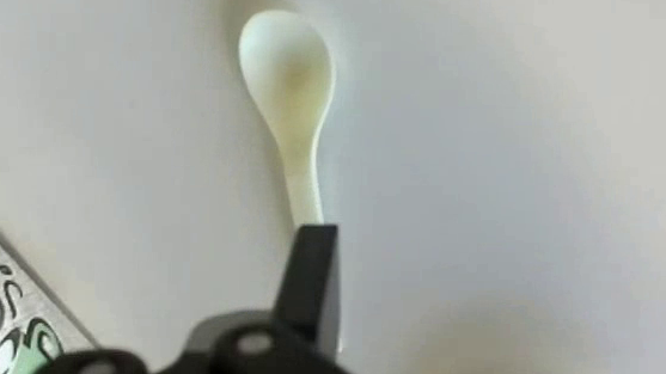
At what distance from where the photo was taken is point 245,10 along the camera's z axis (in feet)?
1.08

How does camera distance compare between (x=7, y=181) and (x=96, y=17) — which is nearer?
(x=96, y=17)

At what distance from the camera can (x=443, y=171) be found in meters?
0.33

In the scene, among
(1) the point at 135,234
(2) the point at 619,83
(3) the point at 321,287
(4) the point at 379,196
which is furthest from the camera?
(1) the point at 135,234

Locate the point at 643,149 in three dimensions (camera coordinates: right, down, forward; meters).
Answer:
(0.112, -0.013, 0.308)

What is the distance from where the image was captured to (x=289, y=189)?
13.66 inches

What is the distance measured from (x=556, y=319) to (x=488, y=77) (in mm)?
103

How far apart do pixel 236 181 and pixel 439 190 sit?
0.273 feet

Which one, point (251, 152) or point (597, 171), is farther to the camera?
point (251, 152)

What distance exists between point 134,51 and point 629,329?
222 mm

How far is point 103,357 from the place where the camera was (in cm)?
11.3

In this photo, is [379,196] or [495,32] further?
[379,196]

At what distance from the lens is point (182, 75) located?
34.8 centimetres

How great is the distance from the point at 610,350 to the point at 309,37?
170mm

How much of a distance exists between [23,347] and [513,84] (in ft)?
0.71

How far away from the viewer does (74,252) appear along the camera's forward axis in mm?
396

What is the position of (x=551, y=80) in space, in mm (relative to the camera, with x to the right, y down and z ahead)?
(79, -38, 308)

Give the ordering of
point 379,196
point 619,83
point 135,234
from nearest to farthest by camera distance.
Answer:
point 619,83 < point 379,196 < point 135,234

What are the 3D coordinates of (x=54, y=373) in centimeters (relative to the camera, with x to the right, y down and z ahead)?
(-3.4, 2.3, 11.2)

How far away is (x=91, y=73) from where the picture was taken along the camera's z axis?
0.36 m

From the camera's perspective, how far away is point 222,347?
11.7 centimetres

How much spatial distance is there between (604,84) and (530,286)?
8.7 cm

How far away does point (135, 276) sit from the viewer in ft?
1.29
